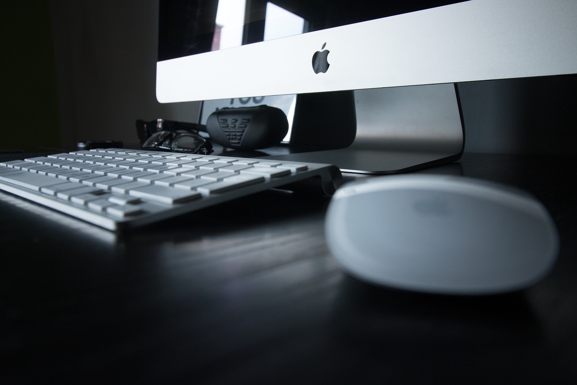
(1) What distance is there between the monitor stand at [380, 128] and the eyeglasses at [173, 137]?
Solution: The direct distance between the monitor stand at [380, 128] and the eyeglasses at [173, 137] works out to 9.6 in.
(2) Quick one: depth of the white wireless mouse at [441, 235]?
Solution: As far as I can tell, the white wireless mouse at [441, 235] is 8.4 in from the camera.
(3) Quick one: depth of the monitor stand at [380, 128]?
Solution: The camera sees the monitor stand at [380, 128] at a depth of 21.8 in.
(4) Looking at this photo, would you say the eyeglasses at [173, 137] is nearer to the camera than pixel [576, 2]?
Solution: nope
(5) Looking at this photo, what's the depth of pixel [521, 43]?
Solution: From the viewpoint of this photo, pixel [521, 43] is 13.9 in away.
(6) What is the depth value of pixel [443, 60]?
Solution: From where the picture was taken, pixel [443, 60] is about 15.2 in away.
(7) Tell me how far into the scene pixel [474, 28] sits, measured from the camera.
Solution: Relative to the camera, pixel [474, 28] sits at a depth of 14.6 in.
